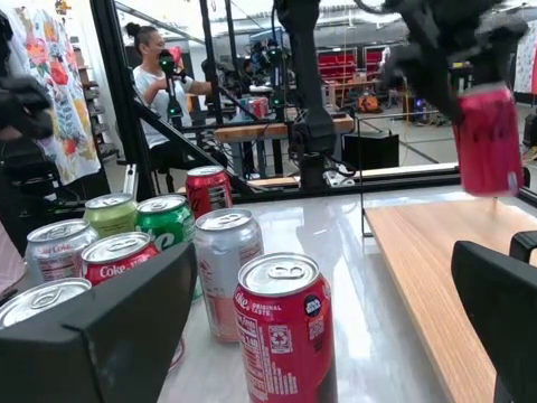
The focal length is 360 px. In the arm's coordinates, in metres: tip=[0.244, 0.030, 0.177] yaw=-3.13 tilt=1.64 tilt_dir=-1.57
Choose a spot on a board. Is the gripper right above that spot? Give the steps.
Board: at (442, 269)
Where the gripper would land: below the picture
Gap right in the picture ≈ 0.129 m
Gap up in the picture ≈ 0.235 m
Picture right, in the arm's axes = (cos(yaw), sin(yaw)) = (cos(-3.13), sin(-3.13)) = (-1.000, -0.012)
Picture up, in the arm's axes = (-sin(yaw), cos(yaw)) = (0.012, -1.000)
Move = gap right × picture right + gap up × picture up = 0.129 × (-1.000, -0.012) + 0.235 × (0.012, -1.000) = (-0.126, -0.237) m
Goal = tip + move = (0.244, 0.030) + (-0.126, -0.237) = (0.118, -0.207) m
Distance to move = √((-0.126)² + (-0.237)²) = 0.268 m
Lined up (within 0.02 m)? 0.268 ≥ 0.02, so no
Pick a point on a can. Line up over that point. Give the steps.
Can: at (488, 140)
Where the gripper would land: below the picture
Gap right in the picture ≈ 0.207 m
Gap up in the picture ≈ 0.307 m
Picture right, in the arm's axes = (cos(yaw), sin(yaw)) = (cos(-3.13), sin(-3.13)) = (-1.000, -0.012)
Picture up, in the arm's axes = (-sin(yaw), cos(yaw)) = (0.012, -1.000)
Move = gap right × picture right + gap up × picture up = 0.207 × (-1.000, -0.012) + 0.307 × (0.012, -1.000) = (-0.203, -0.309) m
Goal = tip + move = (0.244, 0.030) + (-0.203, -0.309) = (0.041, -0.279) m
Distance to move = √((-0.203)² + (-0.309)²) = 0.370 m
Lined up already (within 0.02 m)? 0.370 ≥ 0.02, so no
